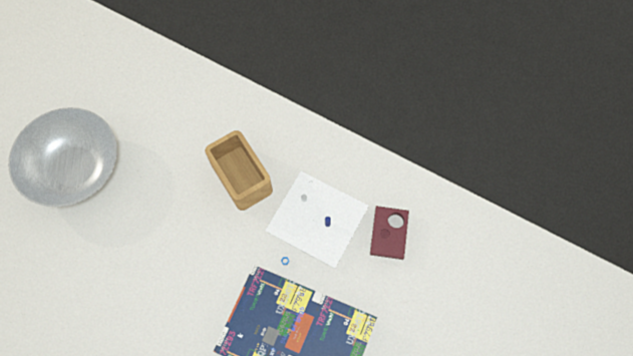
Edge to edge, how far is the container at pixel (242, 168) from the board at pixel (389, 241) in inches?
About 7 in
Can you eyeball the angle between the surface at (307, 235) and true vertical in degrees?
About 90 degrees
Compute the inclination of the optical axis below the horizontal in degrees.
About 70 degrees
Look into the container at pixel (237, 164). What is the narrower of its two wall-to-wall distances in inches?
About 2 in
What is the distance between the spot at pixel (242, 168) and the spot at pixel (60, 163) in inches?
About 13 in
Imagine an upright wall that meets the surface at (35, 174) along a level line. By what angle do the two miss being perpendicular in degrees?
About 40 degrees
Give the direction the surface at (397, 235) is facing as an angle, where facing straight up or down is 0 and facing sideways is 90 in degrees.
About 0 degrees
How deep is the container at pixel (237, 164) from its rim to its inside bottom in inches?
About 2 in
